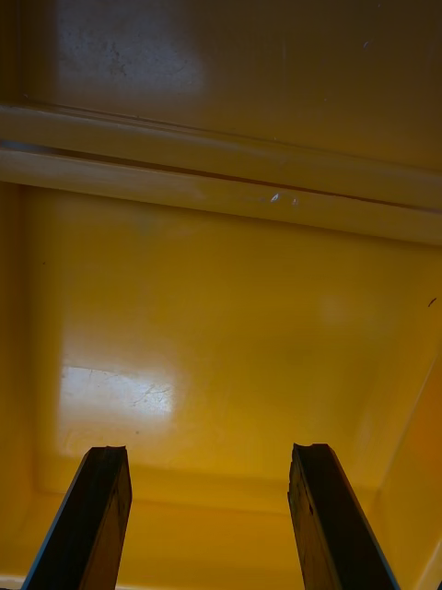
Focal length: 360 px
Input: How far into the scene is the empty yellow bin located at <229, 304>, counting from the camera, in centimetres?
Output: About 25.4 cm
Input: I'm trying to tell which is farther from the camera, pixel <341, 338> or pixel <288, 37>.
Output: Pixel <341, 338>
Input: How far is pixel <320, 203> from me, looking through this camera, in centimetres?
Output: About 16.6 cm
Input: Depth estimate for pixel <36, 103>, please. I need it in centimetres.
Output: About 21.0 cm
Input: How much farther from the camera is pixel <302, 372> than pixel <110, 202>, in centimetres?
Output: About 4.4 cm
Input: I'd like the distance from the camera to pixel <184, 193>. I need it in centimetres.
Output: About 16.5 cm
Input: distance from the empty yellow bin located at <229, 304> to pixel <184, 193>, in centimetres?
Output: About 10.7 cm
